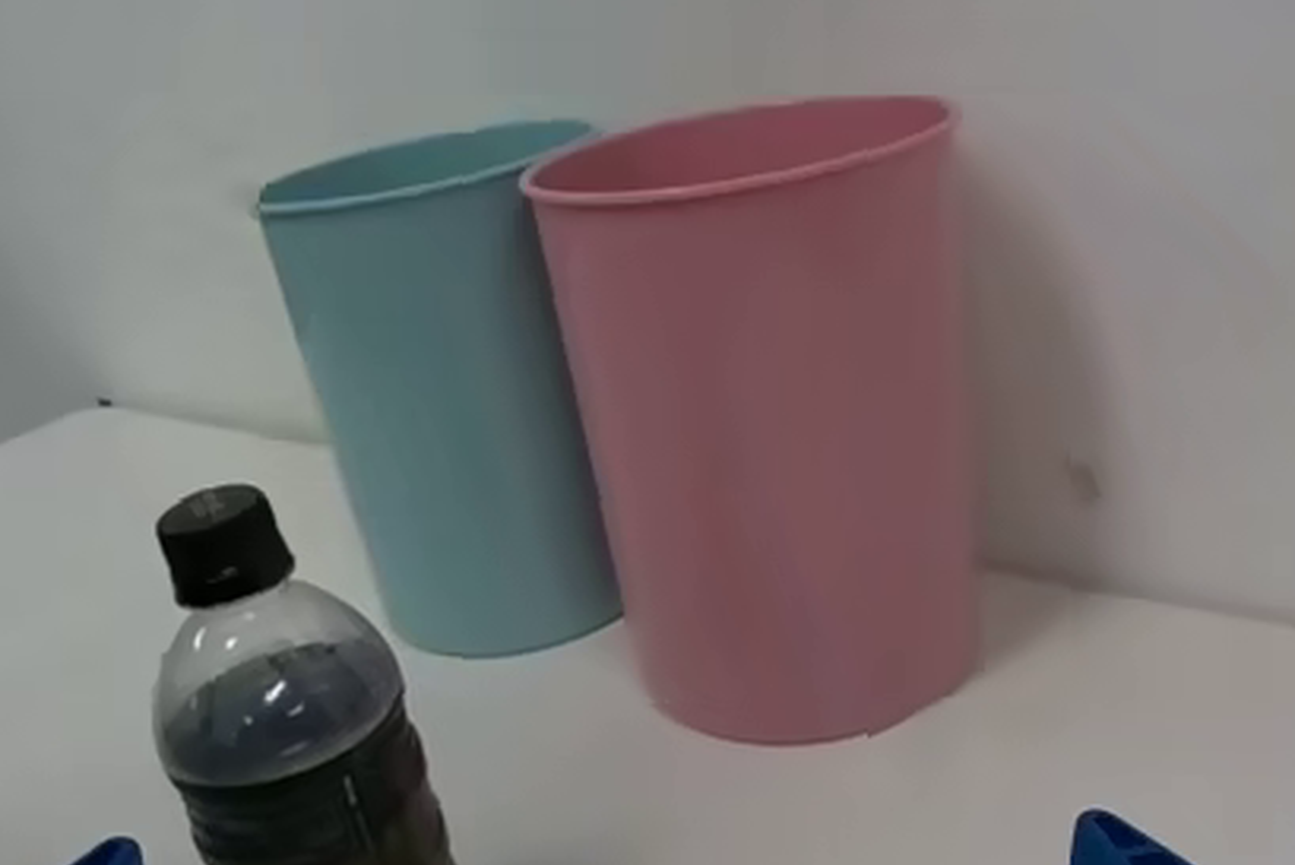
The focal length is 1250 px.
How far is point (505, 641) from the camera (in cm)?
58.2
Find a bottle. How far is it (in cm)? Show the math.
Pixel: (289, 743)
Edges: (190, 823), (423, 753)
Size in pixels = √((423 − 190)² + (823 − 753)²) = 243 px
Actual size ≈ 6.5 cm
Depth = focal length × actual size ÷ size in pixels = 1250 × 6.5 ÷ 243 = 33.4 cm
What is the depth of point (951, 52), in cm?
49.0
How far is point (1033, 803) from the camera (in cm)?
43.1
